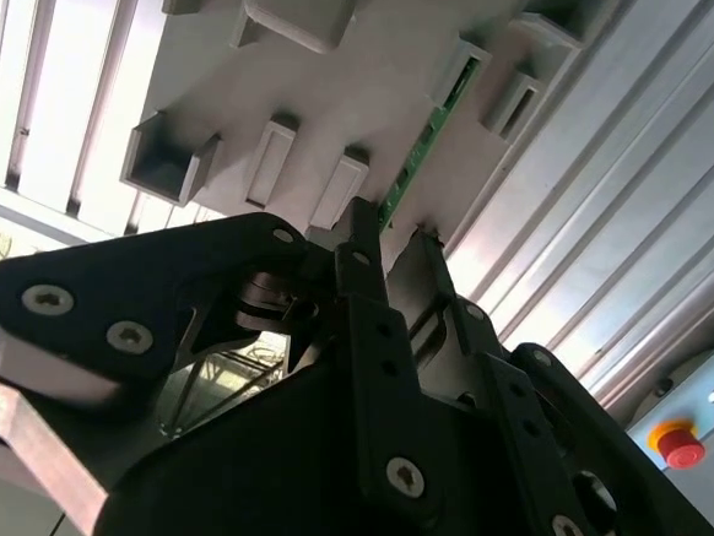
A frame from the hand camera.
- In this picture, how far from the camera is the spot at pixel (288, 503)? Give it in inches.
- 2.5 in
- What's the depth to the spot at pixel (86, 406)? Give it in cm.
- 6.8 cm
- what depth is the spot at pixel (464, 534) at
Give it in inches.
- 2.7 in
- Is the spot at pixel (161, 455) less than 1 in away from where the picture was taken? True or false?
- false
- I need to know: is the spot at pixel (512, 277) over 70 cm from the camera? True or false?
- false
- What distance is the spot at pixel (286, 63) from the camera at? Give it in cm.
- 27.1 cm
